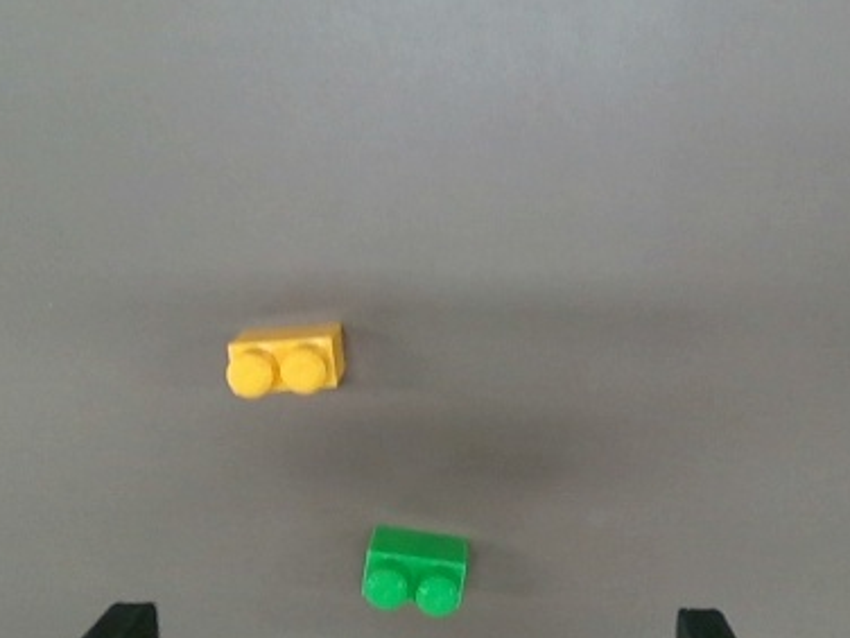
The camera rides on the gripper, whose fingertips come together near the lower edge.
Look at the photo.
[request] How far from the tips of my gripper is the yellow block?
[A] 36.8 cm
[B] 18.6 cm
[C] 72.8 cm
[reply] A
